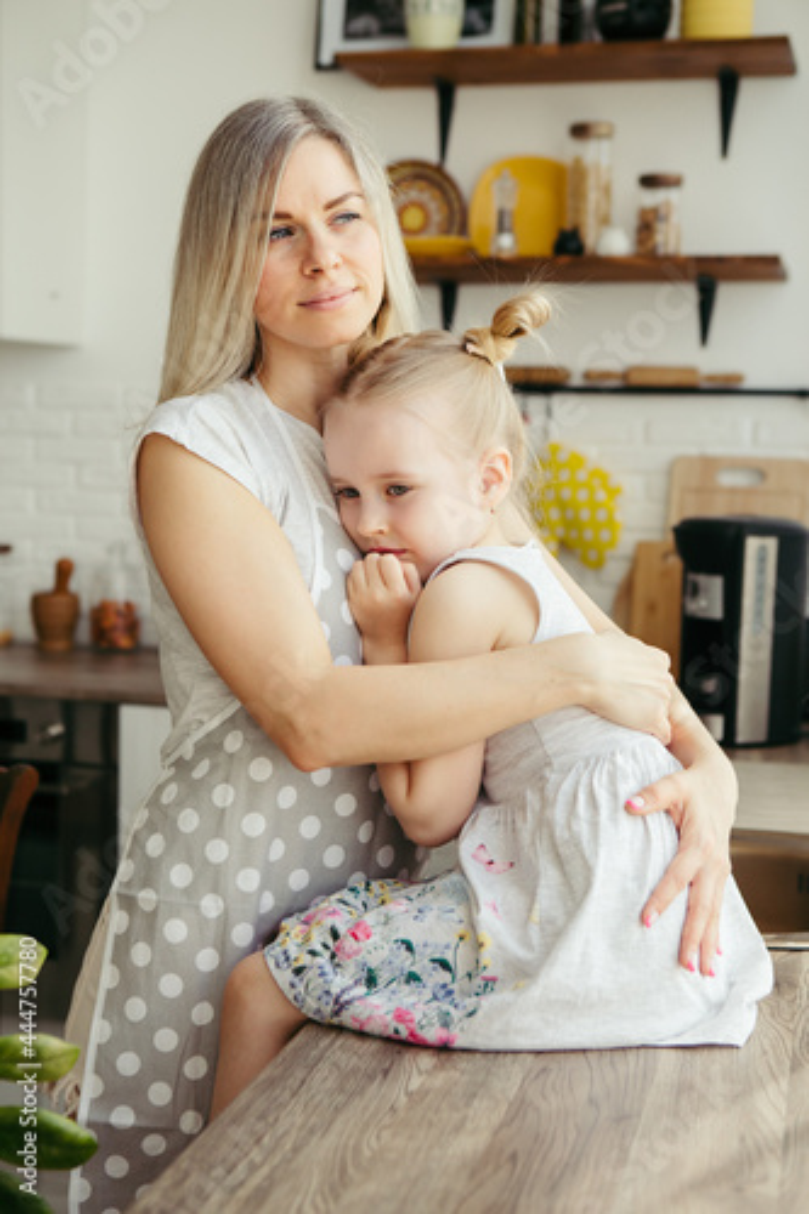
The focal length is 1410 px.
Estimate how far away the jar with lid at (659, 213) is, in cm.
329.1
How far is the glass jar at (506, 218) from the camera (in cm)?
339.6
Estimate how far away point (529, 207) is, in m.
3.453
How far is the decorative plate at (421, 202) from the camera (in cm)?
352.1
